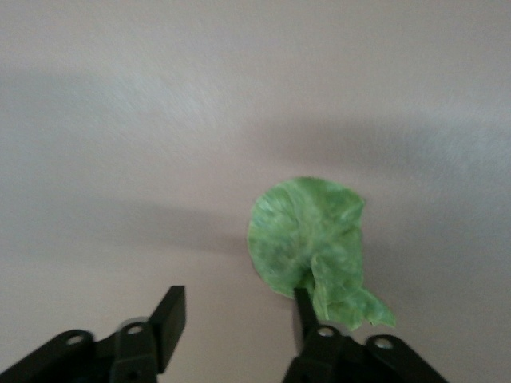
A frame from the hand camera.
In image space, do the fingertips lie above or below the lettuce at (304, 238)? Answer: Below.
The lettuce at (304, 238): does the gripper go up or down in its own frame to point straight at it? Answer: Up.
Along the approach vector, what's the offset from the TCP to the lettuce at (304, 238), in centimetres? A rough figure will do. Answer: 5cm.
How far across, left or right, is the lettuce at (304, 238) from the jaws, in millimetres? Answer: Right 43mm.
